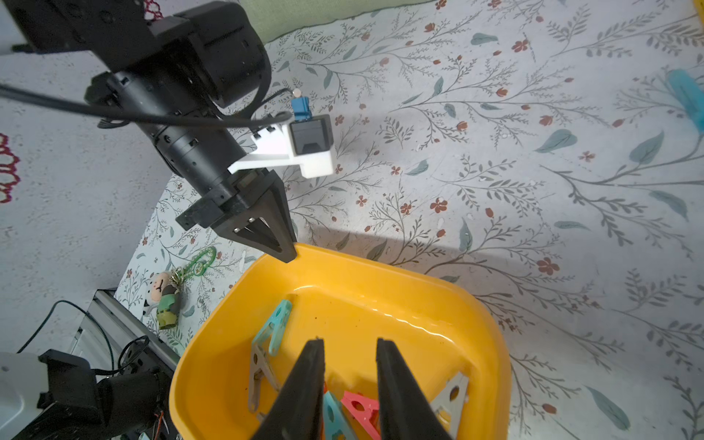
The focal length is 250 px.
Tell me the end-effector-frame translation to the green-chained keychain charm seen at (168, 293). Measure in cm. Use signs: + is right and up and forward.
(-28.8, -18.8, 23.1)
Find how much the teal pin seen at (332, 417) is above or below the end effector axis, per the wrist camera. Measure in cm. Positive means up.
-16.9
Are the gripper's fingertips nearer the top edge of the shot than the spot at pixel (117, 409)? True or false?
True.
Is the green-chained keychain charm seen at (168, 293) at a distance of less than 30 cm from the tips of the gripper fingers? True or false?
False.
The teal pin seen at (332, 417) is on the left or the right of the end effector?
left
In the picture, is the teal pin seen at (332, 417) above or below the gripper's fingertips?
Below.
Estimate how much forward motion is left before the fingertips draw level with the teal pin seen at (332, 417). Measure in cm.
6.3
